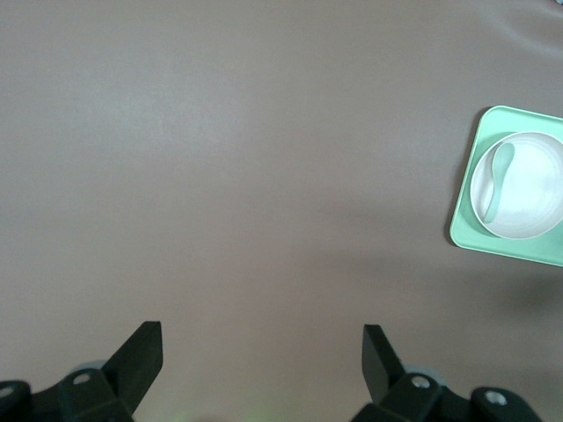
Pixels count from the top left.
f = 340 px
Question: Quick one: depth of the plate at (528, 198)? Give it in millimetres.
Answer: About 638 millimeters

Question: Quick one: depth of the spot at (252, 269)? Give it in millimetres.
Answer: About 645 millimeters

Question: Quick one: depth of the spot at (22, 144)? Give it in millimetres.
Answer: About 597 millimeters

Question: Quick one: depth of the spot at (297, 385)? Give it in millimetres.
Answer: About 683 millimeters

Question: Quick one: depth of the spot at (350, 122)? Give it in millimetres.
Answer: About 612 millimeters

